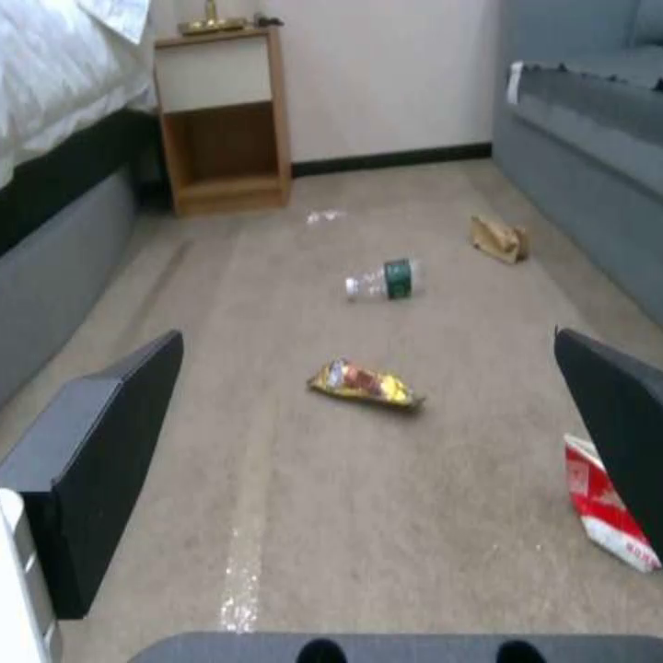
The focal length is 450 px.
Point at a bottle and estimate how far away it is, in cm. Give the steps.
Position in the image: (395, 279)
Edge pixels: (346, 286), (420, 276)
Apparent size = √((420 − 346)² + (286 − 276)²) = 75 px
Physical size ≈ 17.2 cm
Distance = focal length × physical size / apparent size = 450 × 17.2 / 75 = 103.2 cm
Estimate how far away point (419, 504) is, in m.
0.599
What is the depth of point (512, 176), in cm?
157.3
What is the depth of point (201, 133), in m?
1.779
